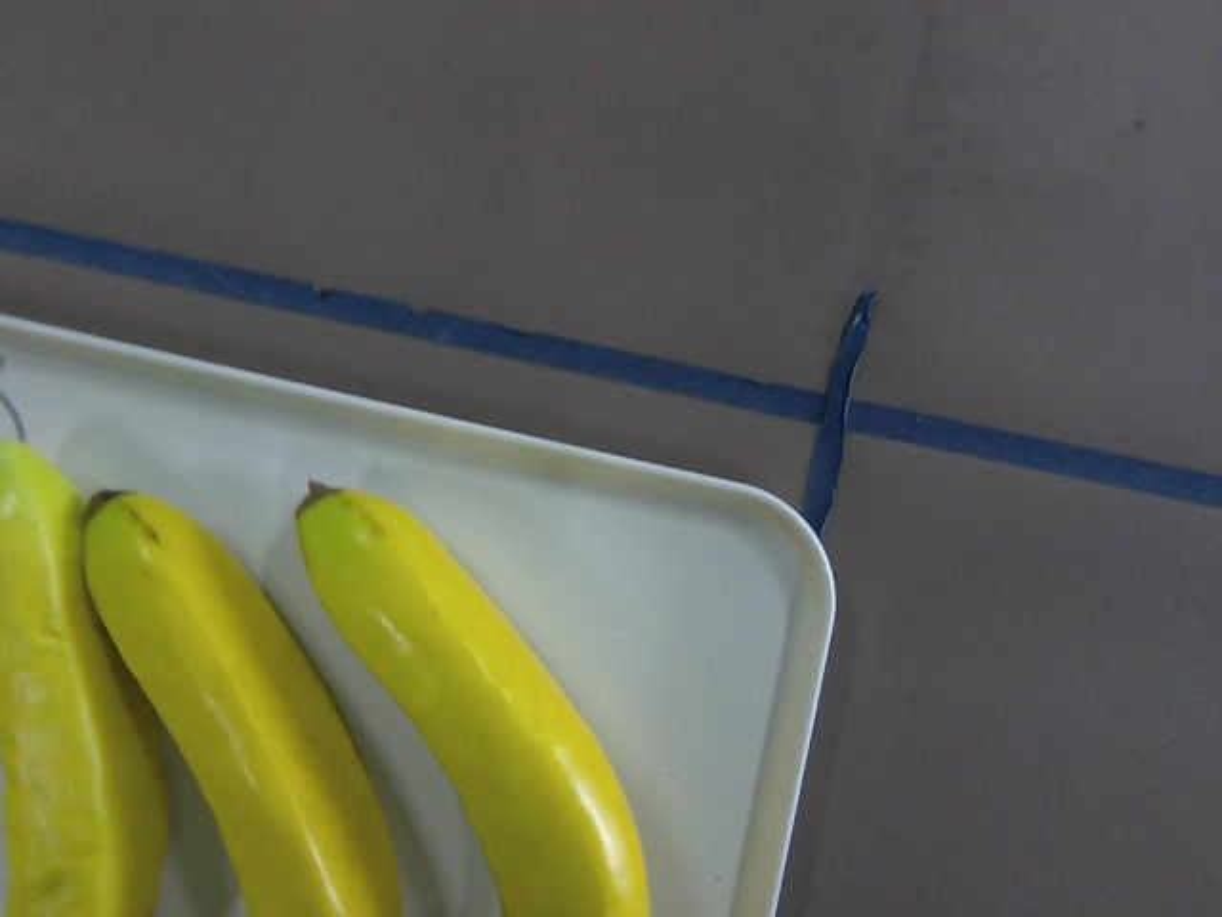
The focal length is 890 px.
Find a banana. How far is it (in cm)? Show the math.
Location: (537, 784)
Edges: (422, 733), (540, 663)
Size in pixels = sqrt((540 - 422)**2 + (733 - 663)**2) = 137 px
Real size ~ 3.5 cm
Distance from the camera = focal length * real size / size in pixels = 890 * 3.5 / 137 = 22.7 cm
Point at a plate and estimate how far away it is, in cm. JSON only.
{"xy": [673, 593], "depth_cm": 27.2}
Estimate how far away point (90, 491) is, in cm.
27.3
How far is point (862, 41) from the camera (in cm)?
28.5
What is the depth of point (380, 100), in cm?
28.3
